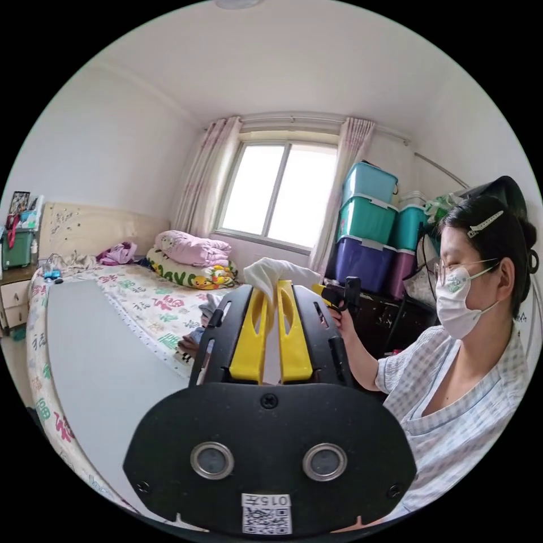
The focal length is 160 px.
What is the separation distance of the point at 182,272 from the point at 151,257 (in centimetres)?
71.7

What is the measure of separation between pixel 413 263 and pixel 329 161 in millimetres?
2004

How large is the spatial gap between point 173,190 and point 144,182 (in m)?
0.726

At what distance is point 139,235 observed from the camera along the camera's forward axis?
2117 millimetres

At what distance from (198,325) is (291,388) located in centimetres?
111.9

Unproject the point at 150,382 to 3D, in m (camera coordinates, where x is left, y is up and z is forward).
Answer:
(0.500, -0.425, 0.434)

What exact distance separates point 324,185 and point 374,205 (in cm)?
119.9

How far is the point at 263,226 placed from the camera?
8.113 ft

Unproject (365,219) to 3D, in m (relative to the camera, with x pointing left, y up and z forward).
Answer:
(-0.804, 0.507, 1.207)

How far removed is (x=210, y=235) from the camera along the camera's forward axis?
245.1 cm

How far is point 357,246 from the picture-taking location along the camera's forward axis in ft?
4.085

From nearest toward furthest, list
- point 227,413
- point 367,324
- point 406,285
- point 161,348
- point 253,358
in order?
point 227,413
point 253,358
point 161,348
point 406,285
point 367,324

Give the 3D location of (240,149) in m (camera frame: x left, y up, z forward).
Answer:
(0.657, 2.461, 2.429)

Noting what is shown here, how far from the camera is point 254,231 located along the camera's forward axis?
256.0 cm

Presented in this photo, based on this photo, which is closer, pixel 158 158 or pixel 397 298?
pixel 397 298

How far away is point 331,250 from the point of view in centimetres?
175.4

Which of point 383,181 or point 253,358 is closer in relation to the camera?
point 253,358

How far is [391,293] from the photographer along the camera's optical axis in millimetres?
1201

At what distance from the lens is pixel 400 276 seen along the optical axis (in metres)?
1.100

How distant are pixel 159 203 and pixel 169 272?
5.815 ft

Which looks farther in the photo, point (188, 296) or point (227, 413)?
point (188, 296)

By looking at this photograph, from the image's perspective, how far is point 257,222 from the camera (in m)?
2.532

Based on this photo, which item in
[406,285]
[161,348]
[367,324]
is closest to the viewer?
[161,348]
